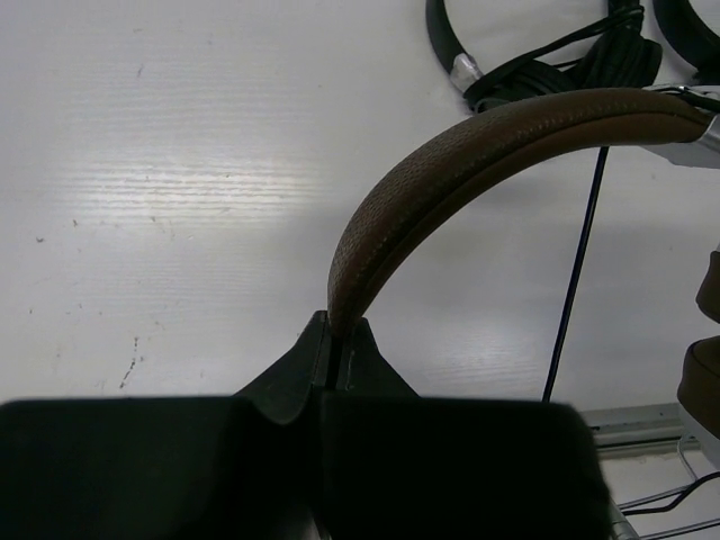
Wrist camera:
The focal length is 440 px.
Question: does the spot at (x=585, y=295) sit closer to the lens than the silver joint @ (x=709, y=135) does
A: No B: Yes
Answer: A

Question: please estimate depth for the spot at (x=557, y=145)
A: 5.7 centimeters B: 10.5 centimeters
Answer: B

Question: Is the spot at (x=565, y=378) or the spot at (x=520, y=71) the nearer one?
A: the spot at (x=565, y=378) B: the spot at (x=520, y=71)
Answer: B

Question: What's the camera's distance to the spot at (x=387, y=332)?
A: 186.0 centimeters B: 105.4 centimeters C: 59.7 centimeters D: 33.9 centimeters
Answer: D

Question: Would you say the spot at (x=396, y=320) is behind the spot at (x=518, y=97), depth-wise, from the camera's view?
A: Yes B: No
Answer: A

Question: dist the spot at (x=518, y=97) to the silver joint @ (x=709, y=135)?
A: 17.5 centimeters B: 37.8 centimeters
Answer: A

